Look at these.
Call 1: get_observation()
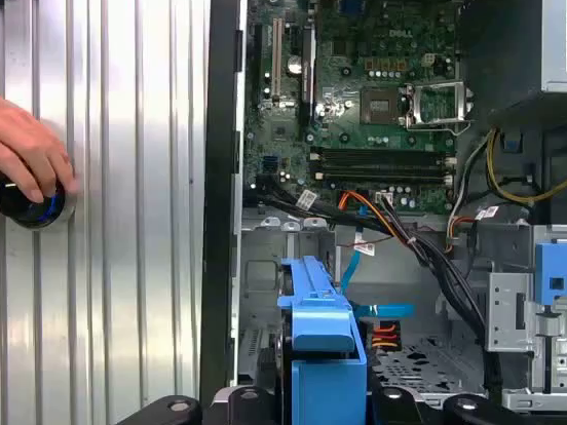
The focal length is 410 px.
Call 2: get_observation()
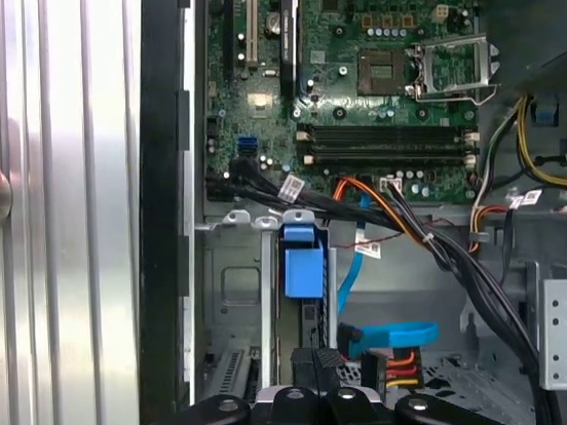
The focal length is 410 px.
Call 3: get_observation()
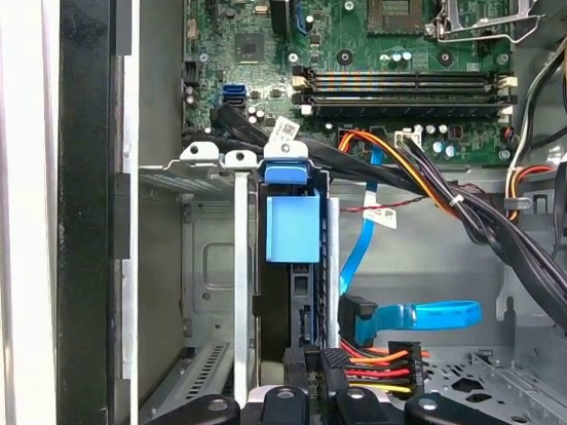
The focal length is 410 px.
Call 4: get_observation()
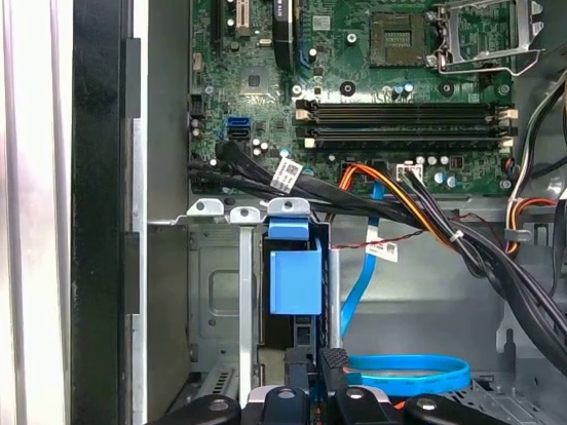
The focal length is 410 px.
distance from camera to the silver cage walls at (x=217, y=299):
32.3 cm
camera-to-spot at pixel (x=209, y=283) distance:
32.3 cm
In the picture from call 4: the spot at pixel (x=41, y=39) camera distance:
33.4 cm
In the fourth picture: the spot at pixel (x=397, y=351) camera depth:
32.1 cm
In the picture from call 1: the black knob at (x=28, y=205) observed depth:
42.0 cm
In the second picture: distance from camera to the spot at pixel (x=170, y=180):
20.8 cm
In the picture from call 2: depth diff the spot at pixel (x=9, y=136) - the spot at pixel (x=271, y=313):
15.4 cm
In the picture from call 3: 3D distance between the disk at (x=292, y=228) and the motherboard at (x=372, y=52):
20.0 cm
